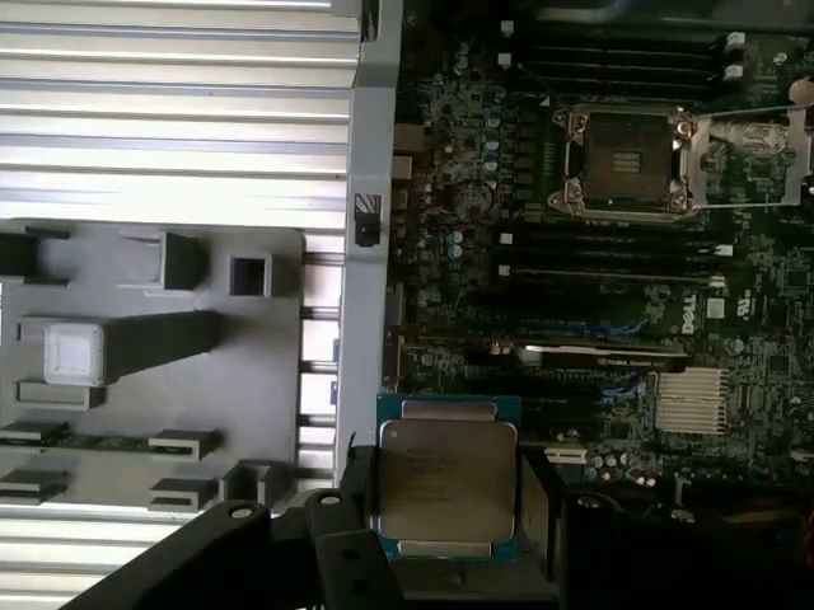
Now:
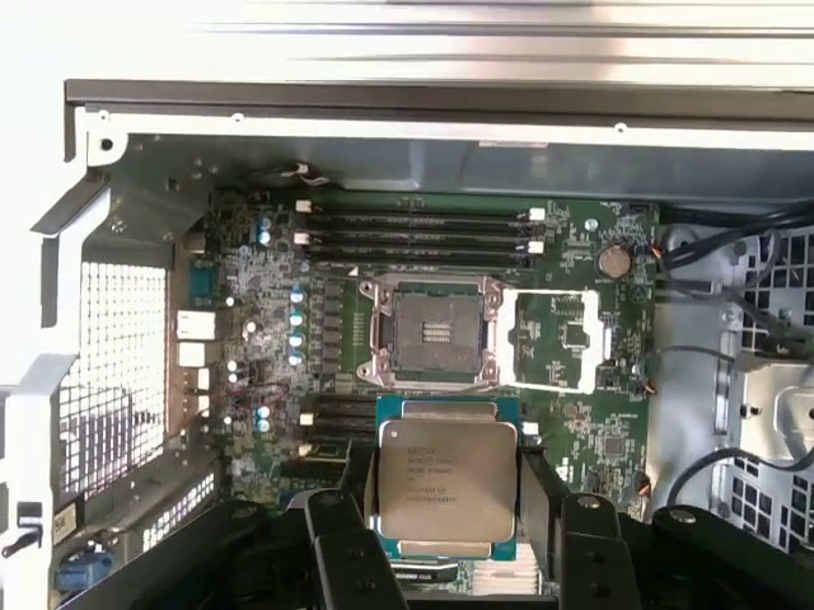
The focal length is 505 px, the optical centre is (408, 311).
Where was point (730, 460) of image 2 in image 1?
out of view
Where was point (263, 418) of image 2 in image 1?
[456, 244]
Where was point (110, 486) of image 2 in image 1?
hidden
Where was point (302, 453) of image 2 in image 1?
[502, 271]
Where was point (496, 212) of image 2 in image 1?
[688, 44]
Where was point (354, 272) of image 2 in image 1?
[545, 102]
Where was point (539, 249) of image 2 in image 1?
[738, 73]
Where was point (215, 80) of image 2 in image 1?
out of view
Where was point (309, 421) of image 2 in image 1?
[509, 240]
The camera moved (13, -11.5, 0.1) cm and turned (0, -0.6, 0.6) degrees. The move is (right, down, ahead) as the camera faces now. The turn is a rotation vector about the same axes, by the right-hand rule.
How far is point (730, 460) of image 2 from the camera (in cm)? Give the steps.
Match in image 1: out of view, so can't triangulate
Depth ≈ 34.6 cm
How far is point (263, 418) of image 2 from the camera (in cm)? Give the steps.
Match in image 1: (456, 244)
Lens distortion: small
With the camera's turn undone = (456, 244) rotated by (0, 0.6, -0.6) degrees = (461, 243)
Disparity in x = 461 - 263 = 198 px
Pixels from centre = 461 - 408 = 53 px
Depth = (focal length · move right - pixels from centre · move ahead) / disparity = (505 · 13 - 53 · 0.1) / 198 = (6565 - 5.3) / 198 = 6559.7 / 198 = 33.1 cm
